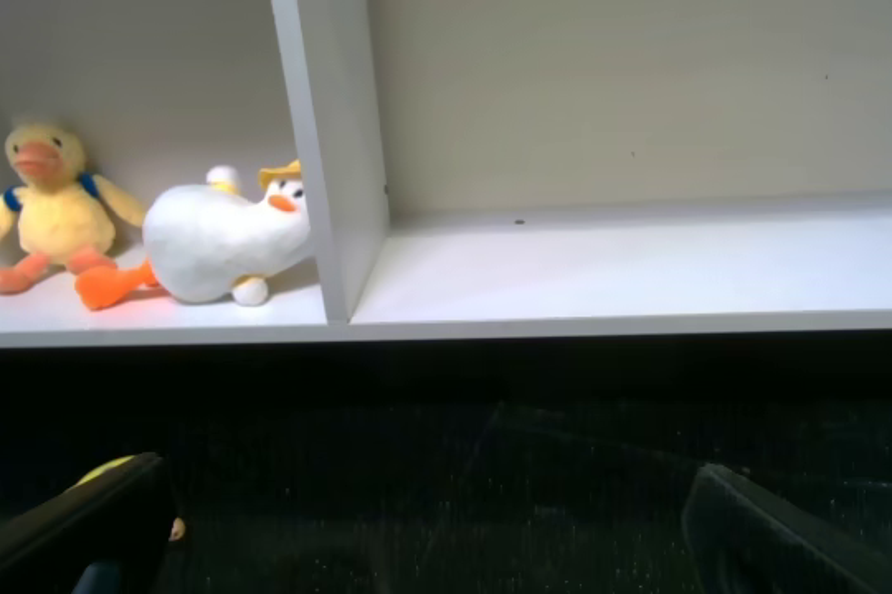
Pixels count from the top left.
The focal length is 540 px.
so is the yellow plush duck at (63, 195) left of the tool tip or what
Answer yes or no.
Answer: Yes.
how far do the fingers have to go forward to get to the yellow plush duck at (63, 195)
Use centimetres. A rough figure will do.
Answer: 32 cm.
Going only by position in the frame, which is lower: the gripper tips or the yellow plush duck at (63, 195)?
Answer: The gripper tips.
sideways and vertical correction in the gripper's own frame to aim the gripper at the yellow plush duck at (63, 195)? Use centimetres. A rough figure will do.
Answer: 29 cm left, then 5 cm down.
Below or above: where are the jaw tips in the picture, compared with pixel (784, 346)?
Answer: Below.
